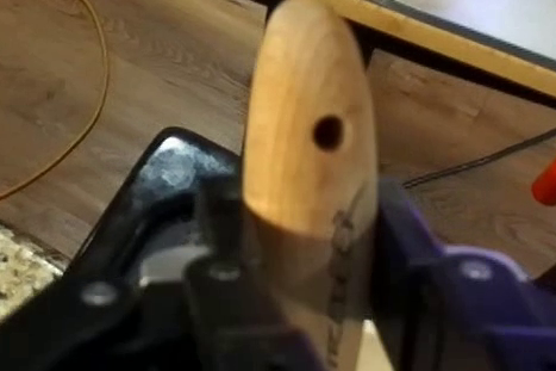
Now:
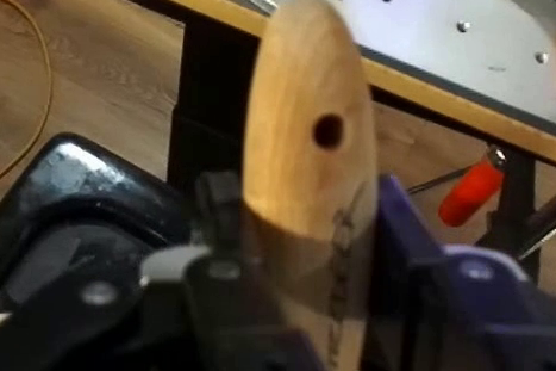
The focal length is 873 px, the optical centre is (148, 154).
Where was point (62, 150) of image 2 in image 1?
[169, 145]
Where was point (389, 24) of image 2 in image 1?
[495, 5]
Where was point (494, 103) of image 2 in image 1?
out of view
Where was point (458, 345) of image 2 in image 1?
on the gripper
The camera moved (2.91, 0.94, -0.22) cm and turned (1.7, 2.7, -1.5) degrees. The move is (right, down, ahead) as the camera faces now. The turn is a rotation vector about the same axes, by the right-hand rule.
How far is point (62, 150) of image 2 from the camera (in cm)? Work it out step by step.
Same point in image 1: (169, 145)
Lens distortion: small
With the camera's turn undone = (169, 145) rotated by (-1.7, -2.7, 1.5) degrees = (128, 171)
Parallax in x = 128 - 62 = 66 px
Pixels from centre = 128 - 148 = -20 px
Depth = (focal length * move right - pixels from centre * move ahead) / parallax = (873 * 2.91 - (-20) * (-0.22)) / 66 = (2540.43 - 4.4) / 66 = 2536.03 / 66 = 38.4 cm
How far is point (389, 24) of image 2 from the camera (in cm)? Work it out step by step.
Same point in image 1: (495, 5)
Lens distortion: small
With the camera's turn undone = (495, 5) rotated by (-1.7, -2.7, 1.5) degrees = (450, 42)
Parallax in x = 450 - 389 = 61 px
Pixels from centre = 450 - 148 = 302 px
Depth = (focal length * move right - pixels from centre * move ahead) / parallax = (873 * 2.91 - 302 * (-0.22)) / 61 = (2540.43 - (-66.44)) / 61 = 2606.87 / 61 = 42.7 cm
